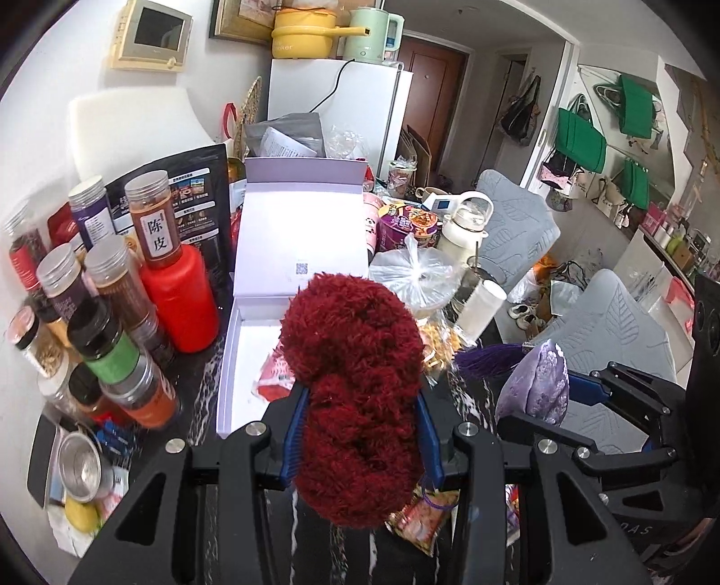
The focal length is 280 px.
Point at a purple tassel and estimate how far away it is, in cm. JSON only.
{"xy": [476, 364], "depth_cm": 17.3}
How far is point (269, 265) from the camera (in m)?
0.426
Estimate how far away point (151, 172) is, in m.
0.238
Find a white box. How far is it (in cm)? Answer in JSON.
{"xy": [303, 212], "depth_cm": 46.0}
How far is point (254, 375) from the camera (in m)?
0.376
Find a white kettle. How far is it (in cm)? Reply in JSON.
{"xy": [466, 220], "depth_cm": 54.9}
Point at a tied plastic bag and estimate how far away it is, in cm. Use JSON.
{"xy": [423, 277], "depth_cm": 44.2}
